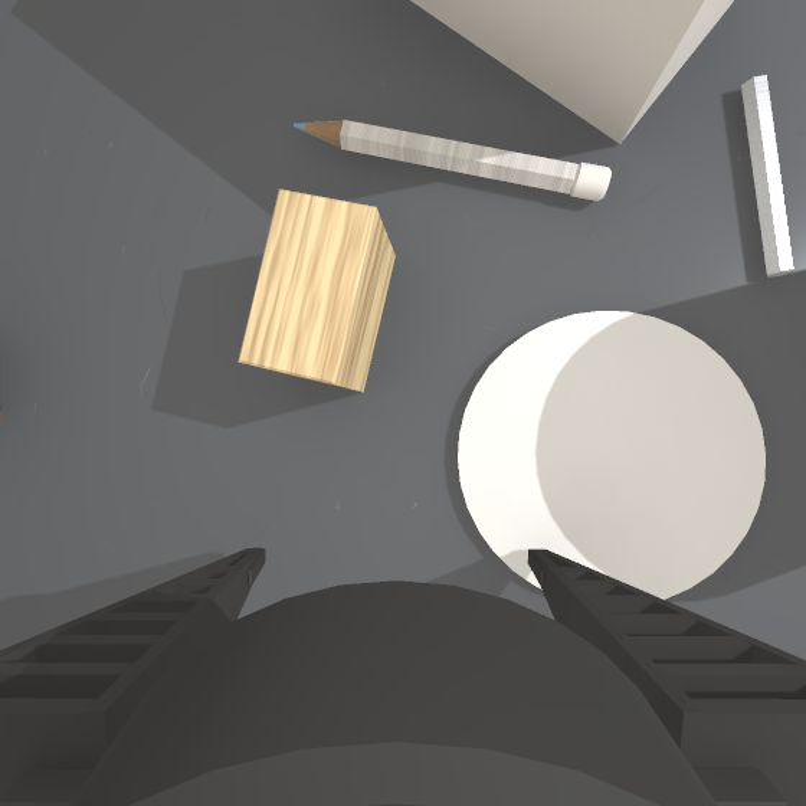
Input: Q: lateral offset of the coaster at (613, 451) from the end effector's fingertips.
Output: Right by 2.6 in.
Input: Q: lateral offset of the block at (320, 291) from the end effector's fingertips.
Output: Left by 0.8 in.
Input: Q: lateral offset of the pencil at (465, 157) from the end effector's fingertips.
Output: Right by 0.9 in.
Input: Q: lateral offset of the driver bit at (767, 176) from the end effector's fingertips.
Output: Right by 4.4 in.
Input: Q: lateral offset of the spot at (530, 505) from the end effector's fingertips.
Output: Right by 1.7 in.
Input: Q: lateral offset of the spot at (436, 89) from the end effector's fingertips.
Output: Right by 0.5 in.
